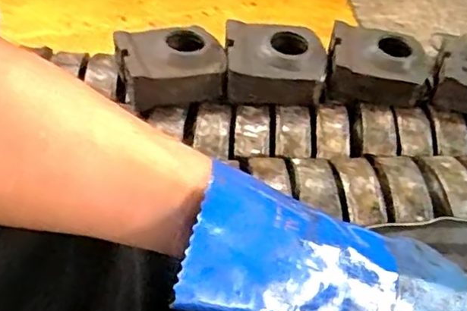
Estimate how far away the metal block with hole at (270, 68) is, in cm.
107.6
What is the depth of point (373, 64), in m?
1.052
